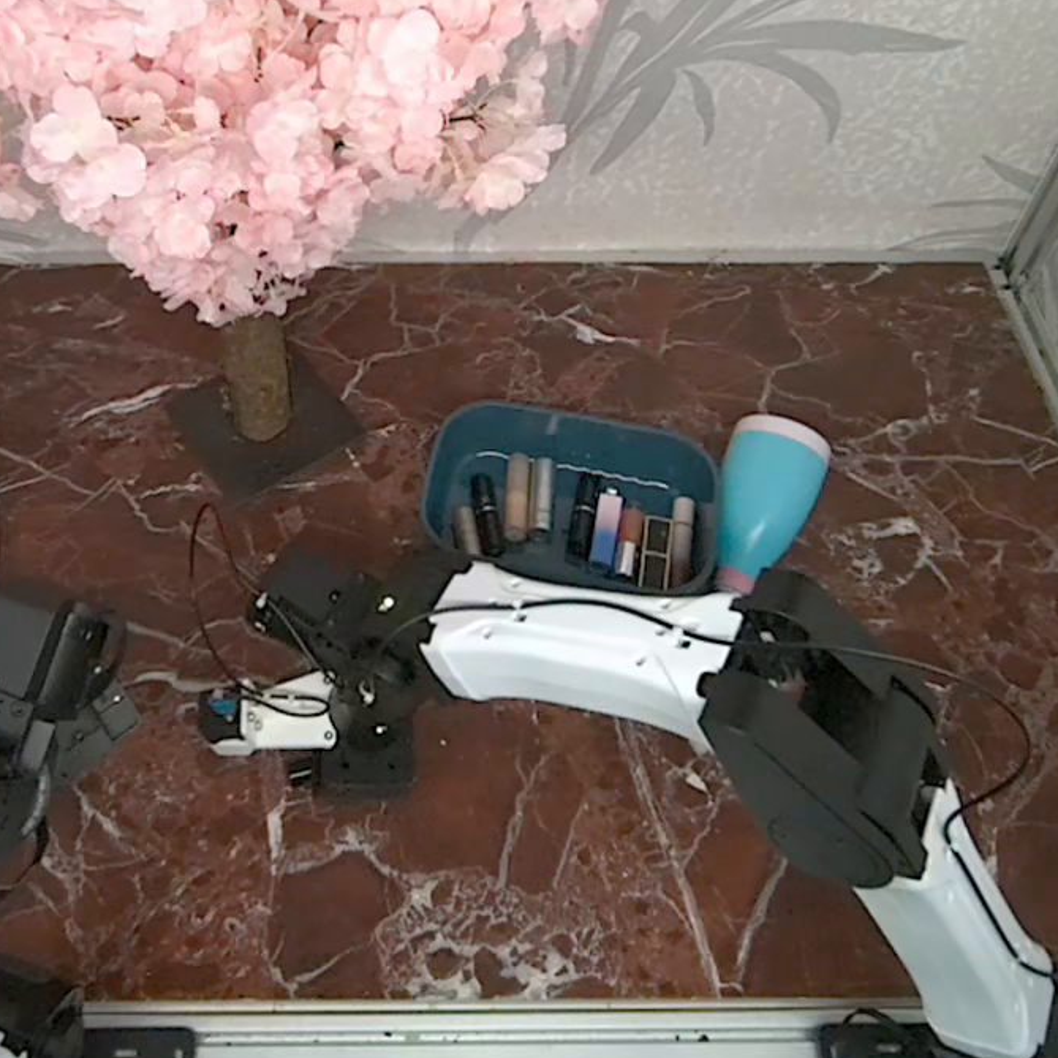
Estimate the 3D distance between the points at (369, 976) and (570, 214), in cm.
74.8
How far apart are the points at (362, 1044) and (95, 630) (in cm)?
39.4
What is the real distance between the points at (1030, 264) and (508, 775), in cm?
80.6
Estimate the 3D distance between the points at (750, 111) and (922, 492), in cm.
39.8
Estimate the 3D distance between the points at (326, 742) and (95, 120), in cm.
44.9
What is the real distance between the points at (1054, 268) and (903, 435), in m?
0.306
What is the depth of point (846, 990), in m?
0.792
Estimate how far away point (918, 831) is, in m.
0.557
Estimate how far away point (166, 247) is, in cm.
69.5
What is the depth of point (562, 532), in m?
1.015
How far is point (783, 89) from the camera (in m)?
1.125
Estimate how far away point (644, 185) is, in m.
1.214
